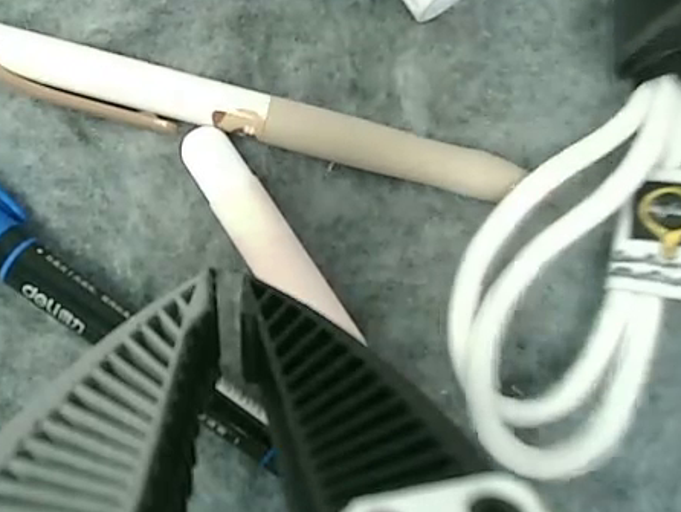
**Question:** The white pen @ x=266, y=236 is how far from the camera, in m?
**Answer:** 0.160 metres

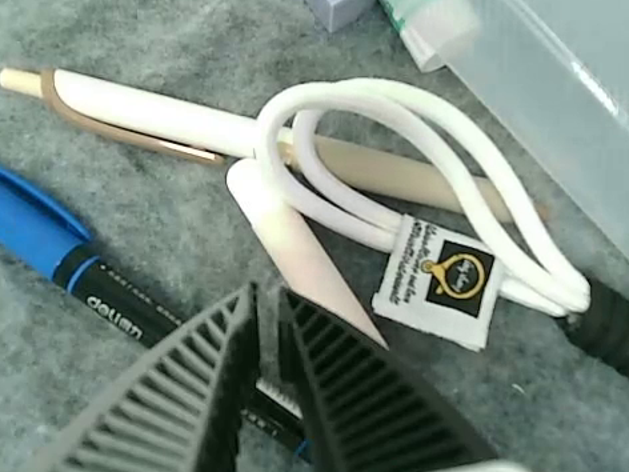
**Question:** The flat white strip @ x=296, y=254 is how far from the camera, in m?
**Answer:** 0.144 metres

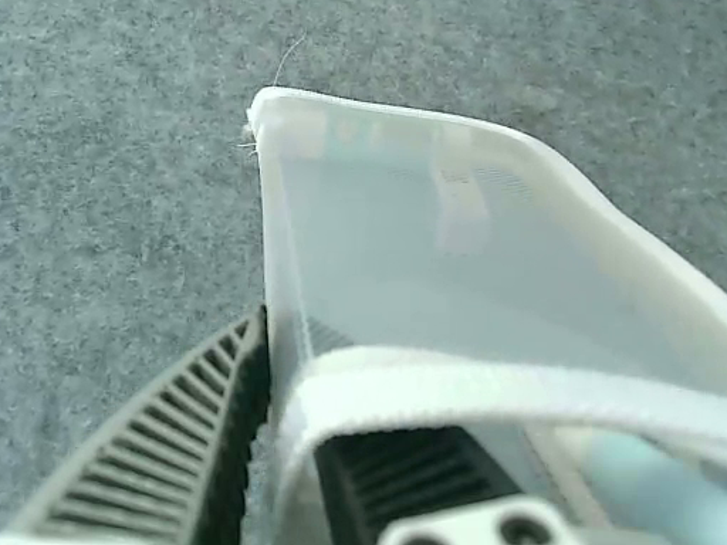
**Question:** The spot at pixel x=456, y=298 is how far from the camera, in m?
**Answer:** 0.242 metres

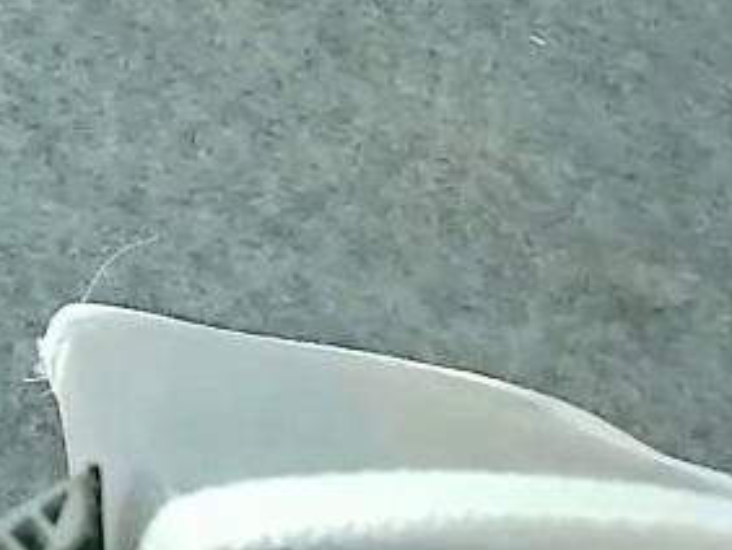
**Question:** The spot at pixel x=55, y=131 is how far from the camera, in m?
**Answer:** 0.288 metres

